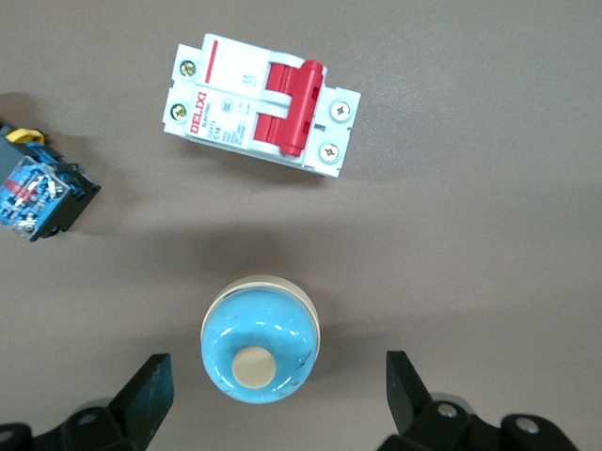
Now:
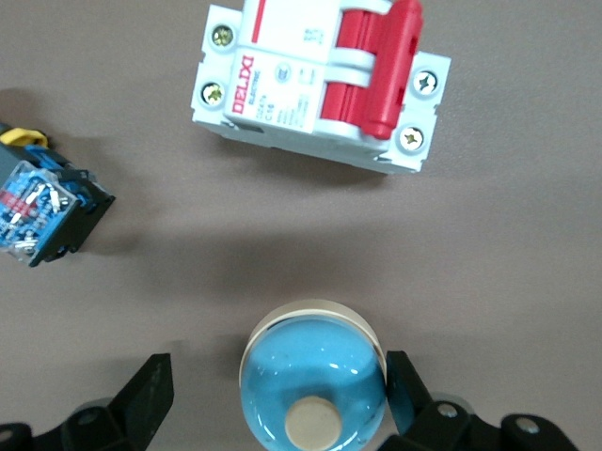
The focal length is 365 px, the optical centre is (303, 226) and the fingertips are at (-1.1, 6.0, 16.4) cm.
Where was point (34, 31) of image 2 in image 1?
[33, 45]
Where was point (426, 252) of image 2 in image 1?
[355, 240]
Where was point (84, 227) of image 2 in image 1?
[74, 211]
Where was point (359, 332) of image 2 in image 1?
[298, 301]
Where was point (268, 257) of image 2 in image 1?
[227, 241]
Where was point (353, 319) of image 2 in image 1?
[294, 291]
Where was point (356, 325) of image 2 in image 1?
[296, 296]
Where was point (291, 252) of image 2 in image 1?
[246, 237]
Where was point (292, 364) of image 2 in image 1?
[241, 323]
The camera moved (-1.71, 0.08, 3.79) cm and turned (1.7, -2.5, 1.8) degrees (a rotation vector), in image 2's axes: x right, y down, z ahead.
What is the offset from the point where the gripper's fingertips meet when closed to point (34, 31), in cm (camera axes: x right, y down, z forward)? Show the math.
In image 1: (33, 45)
Lens distortion: small
Corrected for the turn = (33, 45) rotated by (-1.7, 2.5, -1.8) degrees = (55, 71)
Parallax in y = 71 - 31 = 40 px
Pixels from centre = 71 - 226 = -155 px
Depth = (focal length · move down - pixels from centre · move ahead) / parallax = (365 · 0.08 - (-155) · 3.79) / 40 = (29.2 - (-587.45)) / 40 = 616.65 / 40 = 15.4 cm
Right of the camera ≈ -11.5 cm
Down from the camera ≈ -8.3 cm
Offset = (right, down, depth) - fingertips = (-11.5, -8.3, 15.4) - (-1.1, 6.0, 16.4) = (-10.4, -14.3, -1.0) cm
Between the fingers? no
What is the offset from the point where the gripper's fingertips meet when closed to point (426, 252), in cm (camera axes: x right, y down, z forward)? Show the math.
In image 1: (355, 240)
Lens distortion: small
Corrected for the turn = (355, 240) rotated by (-1.7, 2.5, -1.8) degrees = (372, 249)
Parallax in x = 372 - 426 = -54 px
Pixels from centre = 372 - 303 = 69 px
Depth = (focal length · move right - pixels from centre · move ahead) / parallax = (365 · (-1.71) - 69 · 3.79) / (-54) = (-624.15 - 261.51) / (-54) = -885.66 / (-54) = 16.4 cm
Right of the camera = (x - centre x) · depth / focal length = (426 - 303) · 16.4 / 365 = 5.5 cm
Down from the camera = (y - centre y) · depth / focal length = (252 - 226) · 16.4 / 365 = 1.2 cm
Offset = (right, down, depth) - fingertips = (5.5, 1.2, 16.4) - (-1.1, 6.0, 16.4) = (6.6, -4.8, 0.0) cm
Between the fingers? no
